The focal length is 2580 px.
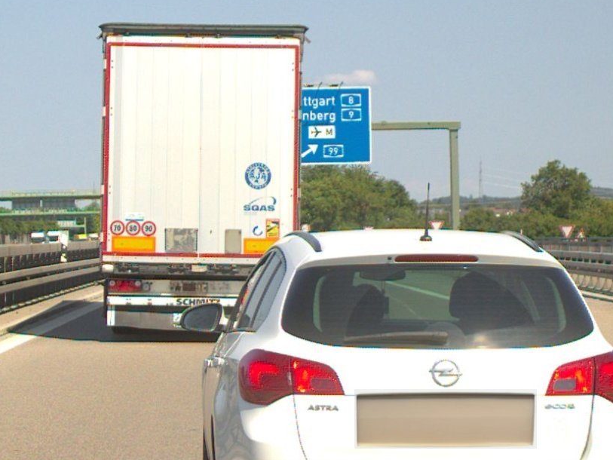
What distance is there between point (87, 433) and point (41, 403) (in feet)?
10.5

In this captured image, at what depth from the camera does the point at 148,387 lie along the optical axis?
23.7 meters

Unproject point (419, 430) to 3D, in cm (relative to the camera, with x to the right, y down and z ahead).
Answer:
(41, 73, 949)

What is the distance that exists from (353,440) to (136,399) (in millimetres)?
12539

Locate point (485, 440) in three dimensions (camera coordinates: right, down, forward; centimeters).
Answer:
(65, 76, 941)

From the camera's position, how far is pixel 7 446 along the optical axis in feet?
57.2

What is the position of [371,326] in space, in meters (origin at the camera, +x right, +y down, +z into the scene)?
(0.24, 0.35, 9.52)

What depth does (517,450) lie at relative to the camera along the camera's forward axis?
949 cm

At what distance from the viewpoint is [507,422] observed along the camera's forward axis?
30.7 ft

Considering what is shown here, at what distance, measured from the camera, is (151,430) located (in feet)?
62.4

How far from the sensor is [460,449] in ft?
31.1

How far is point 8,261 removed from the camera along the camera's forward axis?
40.7 metres

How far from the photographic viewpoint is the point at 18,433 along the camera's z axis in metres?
18.3

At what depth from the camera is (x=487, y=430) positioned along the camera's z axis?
30.9 feet

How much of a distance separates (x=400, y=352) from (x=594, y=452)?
0.80m

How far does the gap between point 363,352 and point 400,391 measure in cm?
20
